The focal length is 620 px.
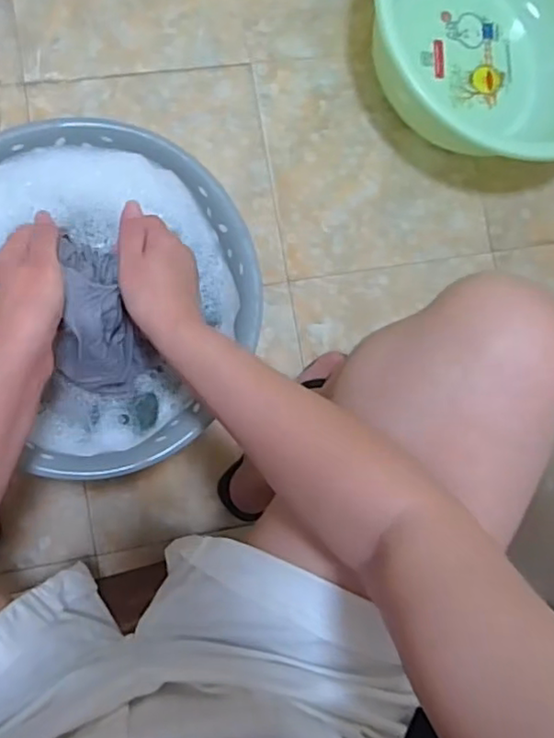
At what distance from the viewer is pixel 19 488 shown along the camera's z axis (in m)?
0.642

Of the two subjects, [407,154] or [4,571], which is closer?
[4,571]

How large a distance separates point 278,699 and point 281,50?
691 millimetres

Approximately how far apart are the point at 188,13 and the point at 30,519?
2.012 ft

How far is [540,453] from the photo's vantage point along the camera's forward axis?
1.277 ft

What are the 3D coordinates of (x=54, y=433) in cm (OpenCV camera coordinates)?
(-18.1, 5.2, 47.4)

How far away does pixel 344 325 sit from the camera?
2.564ft

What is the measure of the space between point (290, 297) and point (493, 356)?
1.315 ft

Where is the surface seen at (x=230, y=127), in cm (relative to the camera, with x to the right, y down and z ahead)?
(-6.3, -29.0, 73.6)

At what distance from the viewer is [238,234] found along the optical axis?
20.66 inches

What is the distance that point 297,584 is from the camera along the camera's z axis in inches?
16.90

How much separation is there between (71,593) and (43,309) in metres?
0.242

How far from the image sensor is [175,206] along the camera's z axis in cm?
52.1

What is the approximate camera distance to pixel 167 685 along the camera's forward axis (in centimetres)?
37.7

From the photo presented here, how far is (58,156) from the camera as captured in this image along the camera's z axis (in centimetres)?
48.9

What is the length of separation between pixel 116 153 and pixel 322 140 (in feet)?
1.137

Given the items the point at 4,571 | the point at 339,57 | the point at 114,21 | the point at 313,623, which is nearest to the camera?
the point at 313,623

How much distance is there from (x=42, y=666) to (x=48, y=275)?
0.257m

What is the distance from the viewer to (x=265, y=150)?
0.754 m

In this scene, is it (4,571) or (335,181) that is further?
(335,181)

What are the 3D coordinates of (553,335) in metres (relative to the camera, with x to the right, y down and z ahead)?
(0.153, -0.020, 0.390)

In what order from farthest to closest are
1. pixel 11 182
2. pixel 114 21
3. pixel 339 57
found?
pixel 339 57 → pixel 114 21 → pixel 11 182

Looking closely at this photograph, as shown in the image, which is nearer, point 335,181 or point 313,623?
point 313,623
